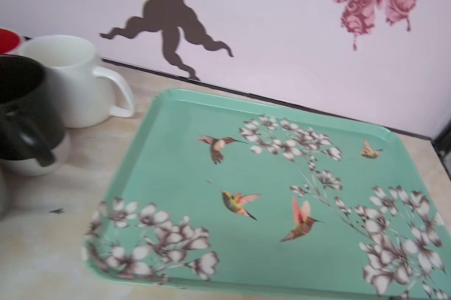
> distance camera the teal flowered tray
A) 302.6cm
B) 145.5cm
C) 33.6cm
D) 69.9cm
C)
> Please tell me how long the teal flowered tray is.
A) 45.0cm
B) 23.0cm
A)
